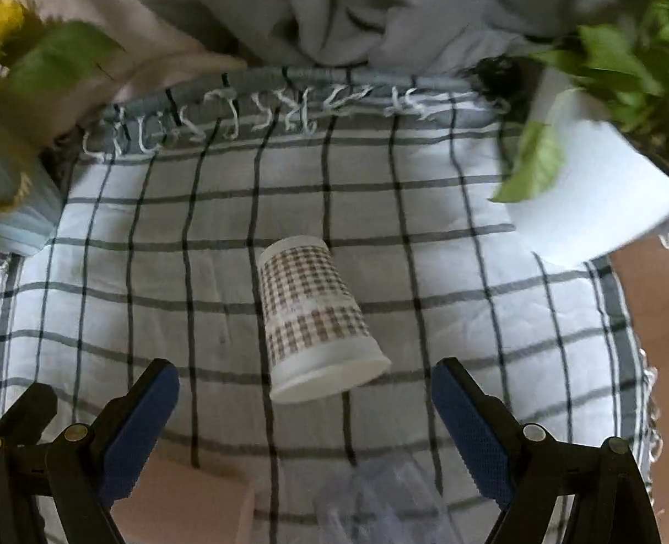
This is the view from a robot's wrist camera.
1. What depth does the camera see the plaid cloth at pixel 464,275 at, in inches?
10.1 inches
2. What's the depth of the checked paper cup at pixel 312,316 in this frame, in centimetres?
18.6 centimetres
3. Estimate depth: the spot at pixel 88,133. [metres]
0.289 metres
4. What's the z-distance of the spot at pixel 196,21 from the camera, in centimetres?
26.4 centimetres
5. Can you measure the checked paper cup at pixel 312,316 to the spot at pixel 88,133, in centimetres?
34.1 centimetres
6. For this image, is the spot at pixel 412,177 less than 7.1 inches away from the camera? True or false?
false
